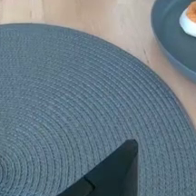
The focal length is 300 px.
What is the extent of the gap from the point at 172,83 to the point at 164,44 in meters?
0.05

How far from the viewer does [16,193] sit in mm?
242

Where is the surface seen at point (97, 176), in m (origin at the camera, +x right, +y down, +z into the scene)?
(0.000, 0.020, 0.075)

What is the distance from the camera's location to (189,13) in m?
0.32

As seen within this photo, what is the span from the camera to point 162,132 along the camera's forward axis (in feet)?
0.86

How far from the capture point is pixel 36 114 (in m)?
0.29

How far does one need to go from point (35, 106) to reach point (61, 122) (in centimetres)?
3.3

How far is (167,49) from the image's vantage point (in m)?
0.32

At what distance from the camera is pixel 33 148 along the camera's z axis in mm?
265

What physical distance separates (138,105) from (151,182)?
77 mm

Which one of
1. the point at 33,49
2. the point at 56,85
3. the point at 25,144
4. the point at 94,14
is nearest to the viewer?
the point at 25,144

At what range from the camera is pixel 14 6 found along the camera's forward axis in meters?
0.39

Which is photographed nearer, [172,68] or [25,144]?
[25,144]

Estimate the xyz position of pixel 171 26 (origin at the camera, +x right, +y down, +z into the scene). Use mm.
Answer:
(88, -84, 343)

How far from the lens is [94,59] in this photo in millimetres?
323

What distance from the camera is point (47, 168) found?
0.827ft

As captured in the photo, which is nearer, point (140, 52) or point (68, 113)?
point (68, 113)

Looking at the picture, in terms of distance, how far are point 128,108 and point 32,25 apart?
164 mm

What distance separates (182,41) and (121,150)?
10.32 inches

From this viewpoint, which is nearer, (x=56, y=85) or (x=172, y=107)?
(x=172, y=107)

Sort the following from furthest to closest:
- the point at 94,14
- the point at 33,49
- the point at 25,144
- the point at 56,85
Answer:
the point at 94,14 > the point at 33,49 > the point at 56,85 > the point at 25,144

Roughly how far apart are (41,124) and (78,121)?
1.31 inches

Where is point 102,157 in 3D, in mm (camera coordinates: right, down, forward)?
(4, 51, 253)
